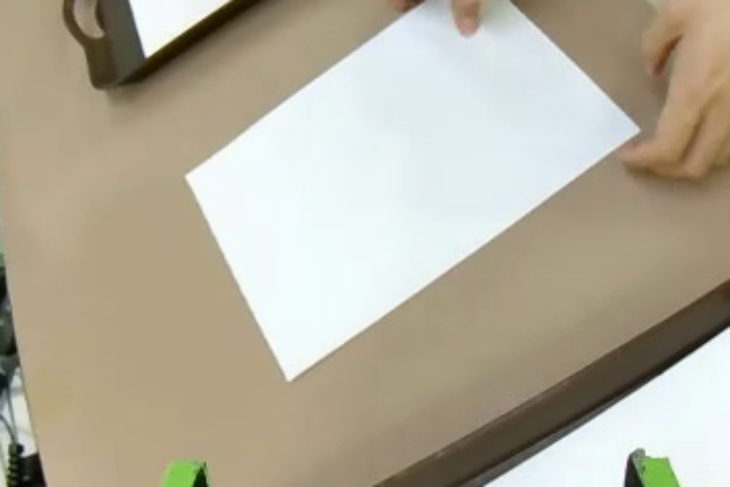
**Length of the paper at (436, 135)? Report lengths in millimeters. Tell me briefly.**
294 millimetres end to end.

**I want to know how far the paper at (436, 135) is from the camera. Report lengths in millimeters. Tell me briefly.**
Roughly 536 millimetres from the viewpoint.

